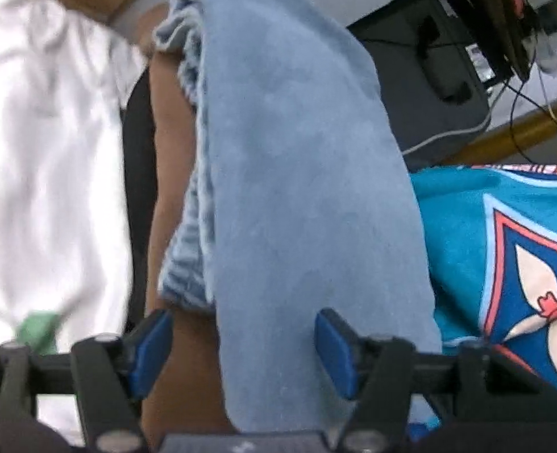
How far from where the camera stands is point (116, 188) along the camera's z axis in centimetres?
27.8

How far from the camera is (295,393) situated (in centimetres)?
15.8

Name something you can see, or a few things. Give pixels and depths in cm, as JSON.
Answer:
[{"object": "blue-grey garment", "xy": [293, 171], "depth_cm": 19.9}, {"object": "teal patterned cloth", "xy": [532, 273], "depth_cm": 32.1}]

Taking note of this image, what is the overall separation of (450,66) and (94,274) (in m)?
0.686

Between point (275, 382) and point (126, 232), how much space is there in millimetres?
163

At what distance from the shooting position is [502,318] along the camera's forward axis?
0.327 meters

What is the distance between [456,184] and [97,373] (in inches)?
15.12

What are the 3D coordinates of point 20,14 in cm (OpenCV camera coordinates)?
(-18.7, -15.7, 23.5)

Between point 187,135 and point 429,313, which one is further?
point 429,313

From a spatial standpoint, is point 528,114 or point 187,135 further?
point 528,114

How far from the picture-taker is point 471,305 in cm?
35.1

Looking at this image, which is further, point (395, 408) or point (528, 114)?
point (528, 114)

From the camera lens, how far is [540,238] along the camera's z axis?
32.7cm

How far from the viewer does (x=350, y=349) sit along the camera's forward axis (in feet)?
0.356

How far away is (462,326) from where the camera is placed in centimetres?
36.3

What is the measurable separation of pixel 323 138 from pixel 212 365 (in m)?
0.141

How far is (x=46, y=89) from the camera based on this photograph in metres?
0.257

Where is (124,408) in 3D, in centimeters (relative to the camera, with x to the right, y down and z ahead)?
(-2.8, 3.4, 6.7)
